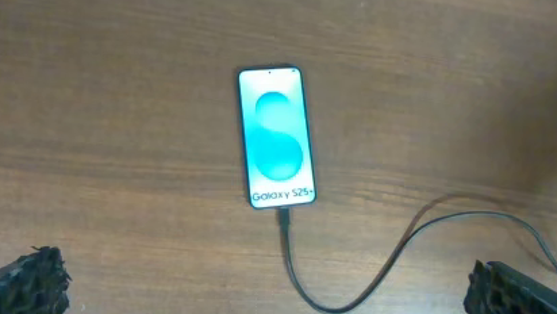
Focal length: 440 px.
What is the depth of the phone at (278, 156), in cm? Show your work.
Actual size ≈ 16.0 cm
Edge pixels: (270, 67), (283, 206)
Apparent size = √((283 - 270)² + (206 - 67)²) = 140 px
Depth = focal length · actual size / apparent size = 440 · 16.0 / 140 = 50.3 cm
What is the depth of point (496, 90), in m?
0.574
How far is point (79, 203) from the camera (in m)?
0.456
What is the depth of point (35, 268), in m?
0.087
